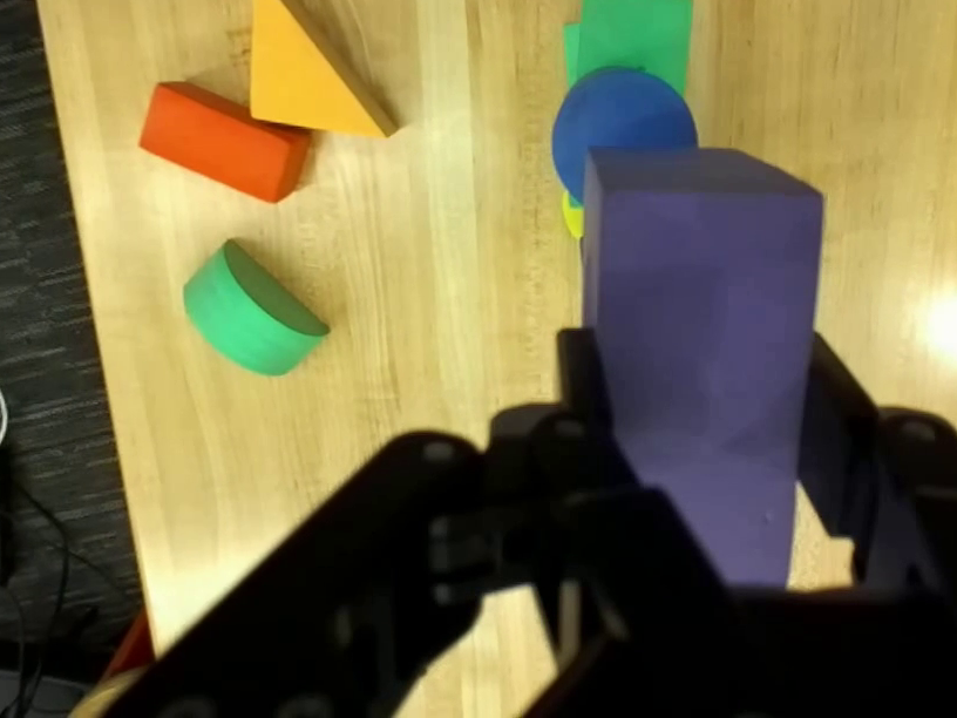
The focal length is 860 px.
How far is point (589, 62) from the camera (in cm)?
29.5
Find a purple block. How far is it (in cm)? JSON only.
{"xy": [705, 223], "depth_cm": 15.4}
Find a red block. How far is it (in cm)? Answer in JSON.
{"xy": [204, 133], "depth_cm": 44.9}
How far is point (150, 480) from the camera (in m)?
0.550
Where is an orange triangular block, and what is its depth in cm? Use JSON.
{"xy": [309, 94], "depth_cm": 44.6}
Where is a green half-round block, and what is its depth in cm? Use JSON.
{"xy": [262, 329], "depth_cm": 47.8}
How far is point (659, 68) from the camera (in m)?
0.294
